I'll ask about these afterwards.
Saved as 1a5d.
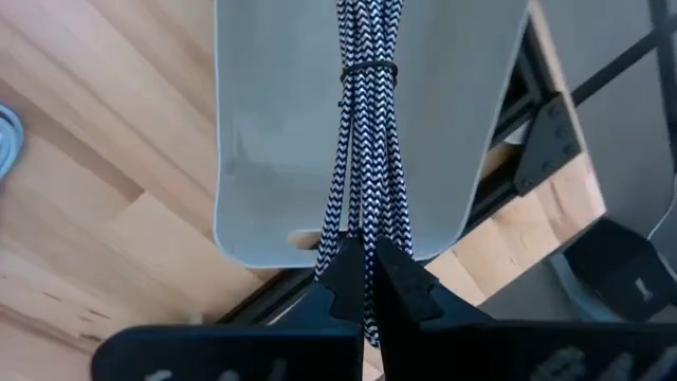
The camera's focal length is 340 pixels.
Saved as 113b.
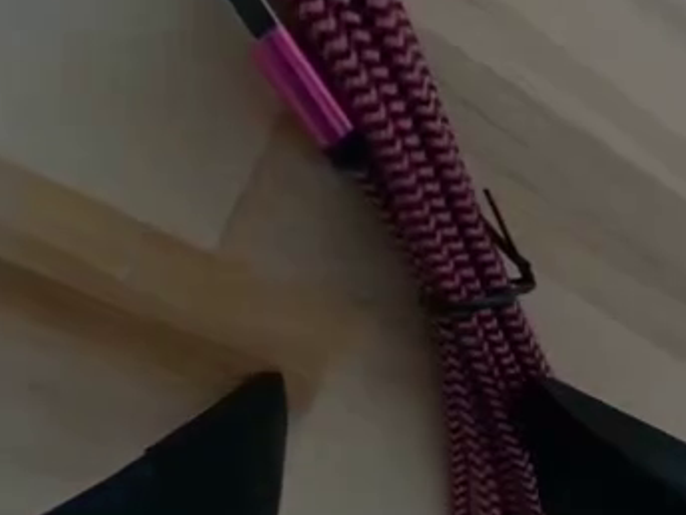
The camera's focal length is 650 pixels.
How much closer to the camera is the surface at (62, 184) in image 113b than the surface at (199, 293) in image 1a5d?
19.0 cm
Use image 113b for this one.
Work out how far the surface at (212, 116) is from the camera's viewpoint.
8.3 cm
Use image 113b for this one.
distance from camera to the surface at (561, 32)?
9.2 cm
